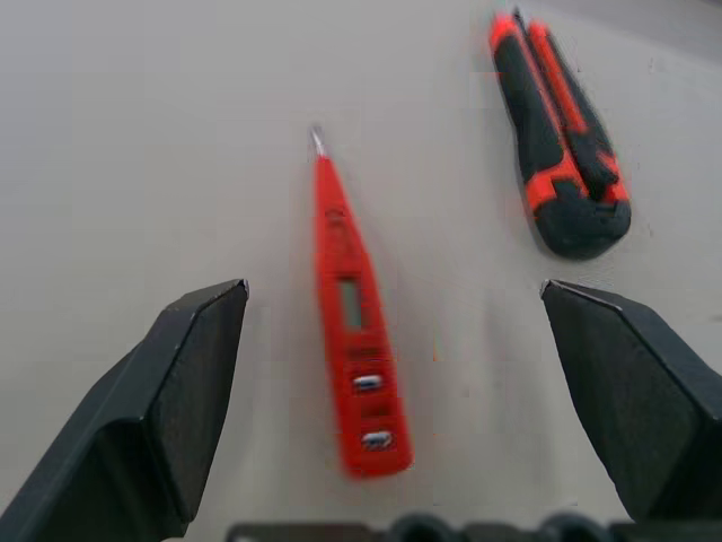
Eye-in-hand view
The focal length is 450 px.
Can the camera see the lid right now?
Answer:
No.
is there a small orange tester screwdriver here
Answer:
Yes.
is point (x=617, y=365) behind point (x=555, y=335) depth-wise
Answer:
No.
